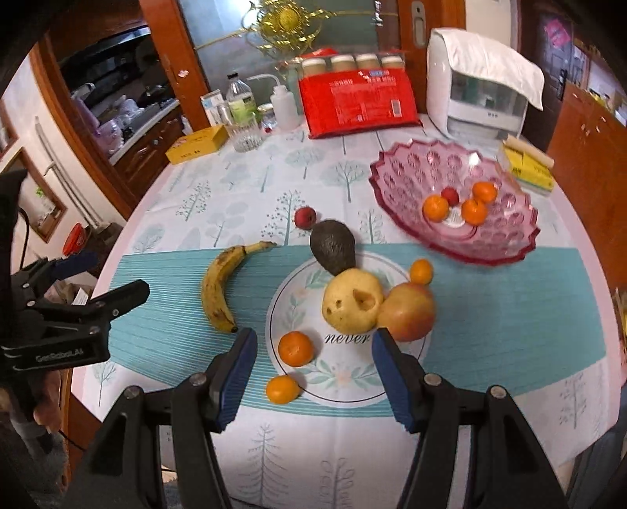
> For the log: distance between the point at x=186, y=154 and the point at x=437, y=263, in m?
Roughly 0.70 m in a straight line.
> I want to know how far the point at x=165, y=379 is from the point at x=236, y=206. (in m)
Looks like 0.33 m.
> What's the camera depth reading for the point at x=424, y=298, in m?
Roughly 0.21 m.
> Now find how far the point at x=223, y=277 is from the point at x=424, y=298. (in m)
About 0.26 m, straight-line.
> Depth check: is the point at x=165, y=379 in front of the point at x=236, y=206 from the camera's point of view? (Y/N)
Y
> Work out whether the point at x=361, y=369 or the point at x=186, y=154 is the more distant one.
The point at x=186, y=154 sits farther back.
